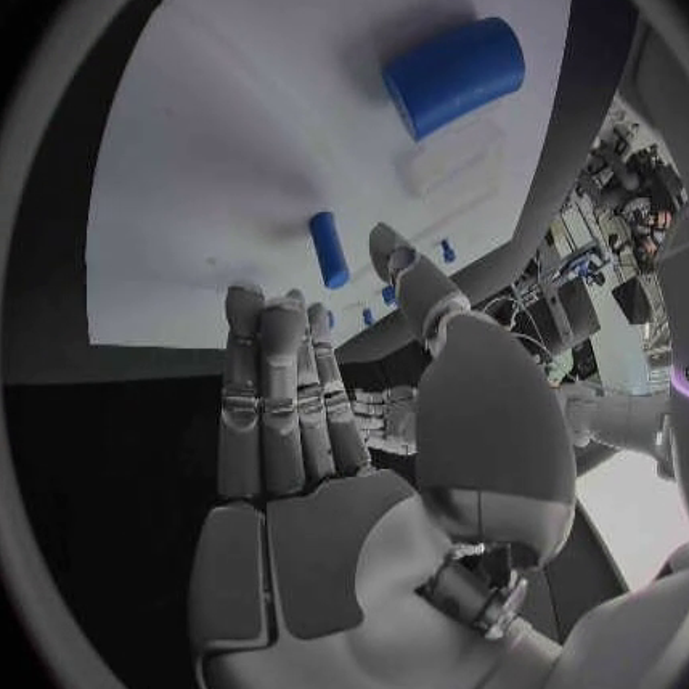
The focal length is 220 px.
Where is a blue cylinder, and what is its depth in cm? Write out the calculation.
Position in the image: (325, 235)
Edges: (319, 214), (338, 286)
Apparent size = √((338 − 319)² + (286 − 214)²) = 74 px
True size ≈ 4.1 cm
Distance = focal length × true size ÷ apparent size = 220 × 4.1 ÷ 74 = 12.2 cm
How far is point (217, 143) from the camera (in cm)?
6.3
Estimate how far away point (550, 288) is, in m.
1.017
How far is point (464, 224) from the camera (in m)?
0.211
